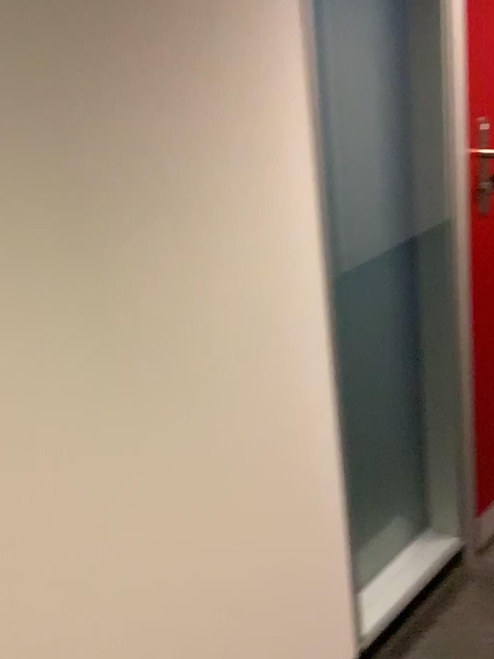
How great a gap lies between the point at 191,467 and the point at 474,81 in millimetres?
1126

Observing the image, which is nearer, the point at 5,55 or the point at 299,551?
the point at 5,55

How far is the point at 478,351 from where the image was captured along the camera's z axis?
205cm

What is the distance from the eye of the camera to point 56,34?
3.07 feet

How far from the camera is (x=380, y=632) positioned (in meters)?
1.88

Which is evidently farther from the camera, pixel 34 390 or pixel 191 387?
pixel 191 387

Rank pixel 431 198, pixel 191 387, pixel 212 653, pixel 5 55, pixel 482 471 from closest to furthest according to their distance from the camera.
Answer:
1. pixel 5 55
2. pixel 191 387
3. pixel 212 653
4. pixel 431 198
5. pixel 482 471

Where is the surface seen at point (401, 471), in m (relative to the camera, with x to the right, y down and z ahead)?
(0.39, 0.35, 2.00)

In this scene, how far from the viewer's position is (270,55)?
4.05ft

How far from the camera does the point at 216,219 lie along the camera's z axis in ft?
3.95

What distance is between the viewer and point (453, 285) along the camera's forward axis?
1.83 metres

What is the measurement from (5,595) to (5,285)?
0.41 metres

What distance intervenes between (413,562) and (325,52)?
4.12 ft

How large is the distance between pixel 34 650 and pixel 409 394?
1123 millimetres

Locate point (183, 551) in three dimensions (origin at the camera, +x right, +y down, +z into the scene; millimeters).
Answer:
(-104, 359, 1296)

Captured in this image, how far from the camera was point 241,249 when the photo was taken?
1261 millimetres

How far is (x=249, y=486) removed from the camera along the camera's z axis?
1.39 m

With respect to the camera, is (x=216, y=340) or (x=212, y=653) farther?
(x=212, y=653)

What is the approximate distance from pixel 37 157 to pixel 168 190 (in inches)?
8.9

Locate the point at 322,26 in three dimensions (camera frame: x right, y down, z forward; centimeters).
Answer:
(14, -57, 144)

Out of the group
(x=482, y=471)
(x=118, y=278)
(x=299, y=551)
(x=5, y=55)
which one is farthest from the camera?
(x=482, y=471)

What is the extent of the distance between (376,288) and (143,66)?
92cm

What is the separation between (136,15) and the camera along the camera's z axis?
1.02 metres
